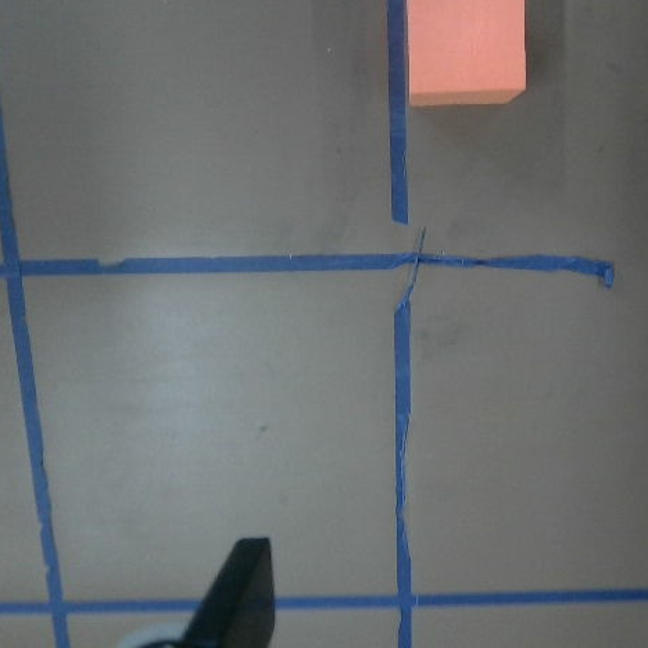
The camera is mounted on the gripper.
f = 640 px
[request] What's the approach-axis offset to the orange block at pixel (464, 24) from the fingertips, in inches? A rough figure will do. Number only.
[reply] 7
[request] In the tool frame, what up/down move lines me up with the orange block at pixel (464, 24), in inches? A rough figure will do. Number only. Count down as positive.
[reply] -7
